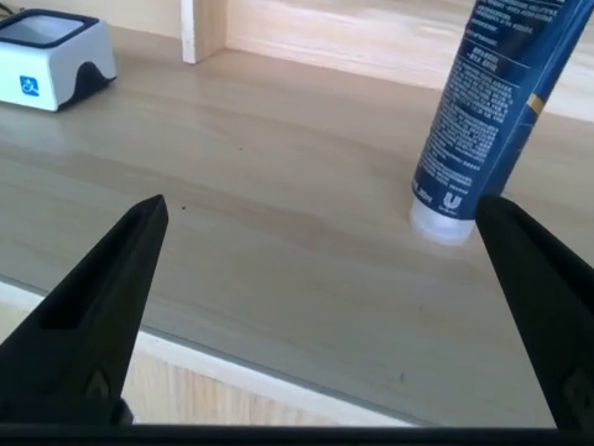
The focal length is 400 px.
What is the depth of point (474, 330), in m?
0.23
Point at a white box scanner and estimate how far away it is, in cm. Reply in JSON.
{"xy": [32, 56], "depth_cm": 35.8}
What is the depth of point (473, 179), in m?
0.23
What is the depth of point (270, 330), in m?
0.21
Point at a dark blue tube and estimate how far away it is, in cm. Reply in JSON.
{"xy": [495, 100], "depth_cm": 21.2}
